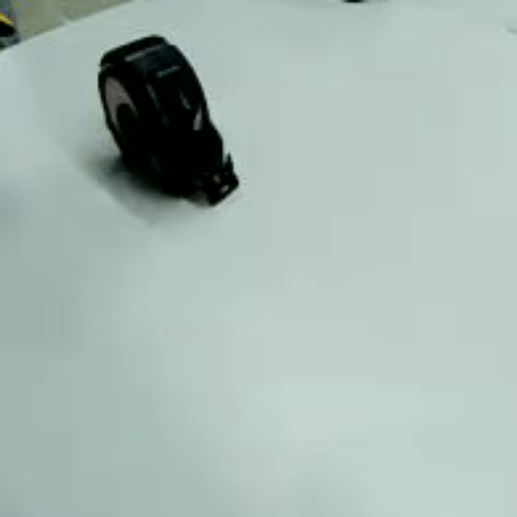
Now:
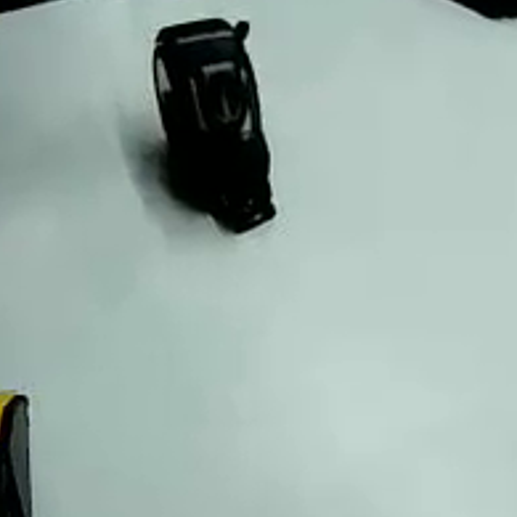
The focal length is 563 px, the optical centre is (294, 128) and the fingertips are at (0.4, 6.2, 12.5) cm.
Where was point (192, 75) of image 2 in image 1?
[148, 82]
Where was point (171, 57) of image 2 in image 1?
[123, 73]
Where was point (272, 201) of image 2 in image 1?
[234, 173]
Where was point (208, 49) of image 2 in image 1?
[155, 59]
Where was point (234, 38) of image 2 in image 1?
[171, 45]
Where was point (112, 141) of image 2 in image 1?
[66, 165]
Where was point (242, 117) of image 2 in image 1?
[195, 110]
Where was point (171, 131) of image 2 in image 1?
[124, 141]
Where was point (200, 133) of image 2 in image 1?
[163, 128]
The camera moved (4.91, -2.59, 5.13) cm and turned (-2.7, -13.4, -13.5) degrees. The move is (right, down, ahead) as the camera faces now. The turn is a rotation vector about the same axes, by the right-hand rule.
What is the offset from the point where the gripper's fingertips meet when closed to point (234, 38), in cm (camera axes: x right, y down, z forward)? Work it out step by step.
Match in image 1: (171, 45)
Lens distortion: small
Without the rotation = (171, 45) rotated by (2.7, 13.4, 13.5) degrees = (328, 9)
Shift in x = 328 − 234 = 94 px
Pixels from centre = 328 − 294 = 34 px
Depth = (focal length × move right − pixels from centre × move ahead) / shift = (563 × 4.91 − 34 × 5.13) / 94 = (2764.33 − 174.42) / 94 = 2589.91 / 94 = 27.6 cm
Right of the camera = (x − centre x) × depth / focal length = (234 − 294) × 27.6 / 563 = -2.9 cm
Down from the camera = (y − centre y) × depth / focal length = (38 − 128) × 27.6 / 563 = -4.4 cm
Offset = (right, down, depth) − fingertips = (-2.9, -4.4, 27.6) − (0.4, 6.2, 12.5) = (-3.3, -10.6, 15.1) cm
Between the fingers? no
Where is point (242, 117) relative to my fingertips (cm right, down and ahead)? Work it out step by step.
Match in image 1: (195, 110)
Lens distortion: small
Without the rotation = (195, 110) rotated by (2.7, 13.4, 13.5) degrees = (336, 77)
Shift in x = 336 − 242 = 94 px
Pixels from centre = 336 − 294 = 42 px
Depth = (focal length × move right − pixels from centre × move ahead) / shift = (563 × 4.91 − 42 × 5.13) / 94 = (2764.33 − 215.46) / 94 = 2548.87 / 94 = 27.1 cm
Right of the camera = (x − centre x) × depth / focal length = (242 − 294) × 27.1 / 563 = -2.5 cm
Down from the camera = (y − centre y) × depth / focal length = (117 − 128) × 27.1 / 563 = -0.5 cm
Offset = (right, down, depth) − fingertips = (-2.5, -0.5, 27.1) − (0.4, 6.2, 12.5) = (-2.9, -6.7, 14.6) cm
Between the fingers? no
